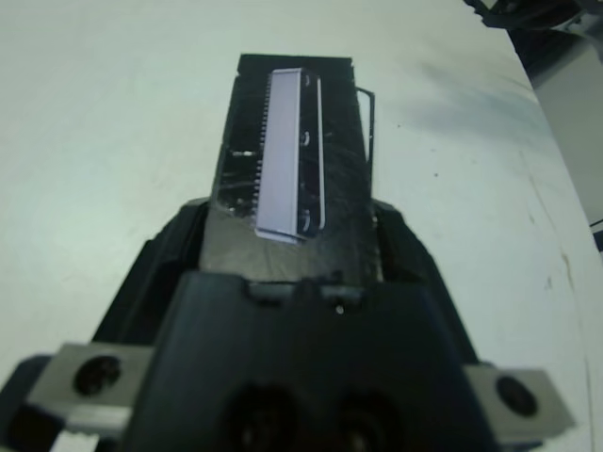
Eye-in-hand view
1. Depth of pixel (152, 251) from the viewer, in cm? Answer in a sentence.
Pixel (152, 251) lies at roughly 8.6 cm from the camera.
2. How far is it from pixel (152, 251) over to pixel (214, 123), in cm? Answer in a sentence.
The straight-line distance between pixel (152, 251) and pixel (214, 123) is 14.2 cm.
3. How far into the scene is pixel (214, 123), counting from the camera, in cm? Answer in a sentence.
The depth of pixel (214, 123) is 20.1 cm.
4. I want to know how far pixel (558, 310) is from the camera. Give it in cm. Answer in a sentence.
The camera is separated from pixel (558, 310) by 18.6 cm.
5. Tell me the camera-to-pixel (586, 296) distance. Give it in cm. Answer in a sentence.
The range from the camera to pixel (586, 296) is 19.7 cm.
